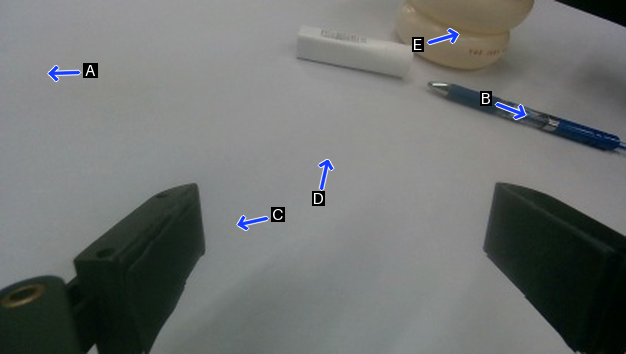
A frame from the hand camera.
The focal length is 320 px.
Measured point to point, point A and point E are 28.8 centimetres apart.
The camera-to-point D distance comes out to 18.4 centimetres.
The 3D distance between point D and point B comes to 16.1 centimetres.
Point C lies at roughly 14.8 centimetres from the camera.
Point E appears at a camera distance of 25.6 centimetres.
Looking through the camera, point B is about 23.5 centimetres away.
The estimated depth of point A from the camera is 19.7 centimetres.
